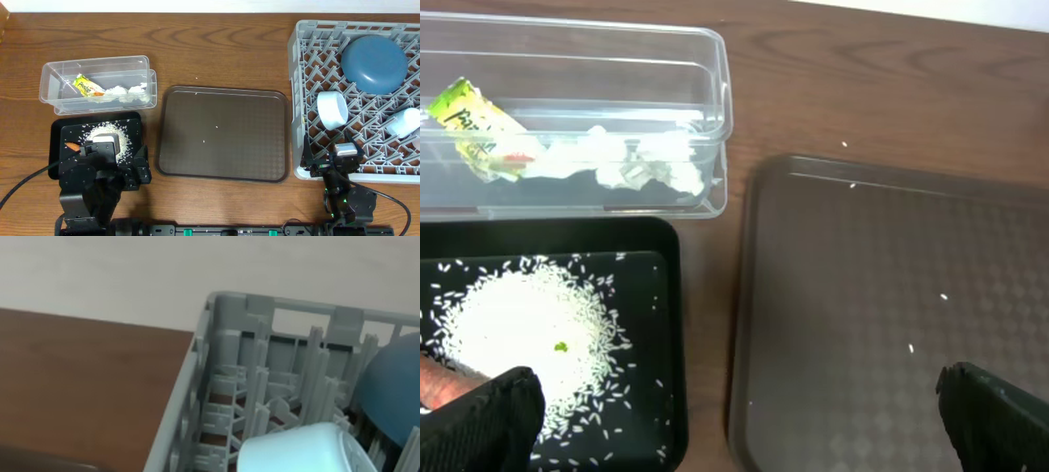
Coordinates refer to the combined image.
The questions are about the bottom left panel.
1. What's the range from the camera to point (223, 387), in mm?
473 mm
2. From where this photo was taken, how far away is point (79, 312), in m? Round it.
0.62 m
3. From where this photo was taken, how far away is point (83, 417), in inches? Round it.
16 in
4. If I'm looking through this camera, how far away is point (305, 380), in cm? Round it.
46 cm
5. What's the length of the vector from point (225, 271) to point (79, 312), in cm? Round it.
21 cm
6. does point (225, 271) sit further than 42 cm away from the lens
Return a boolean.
True
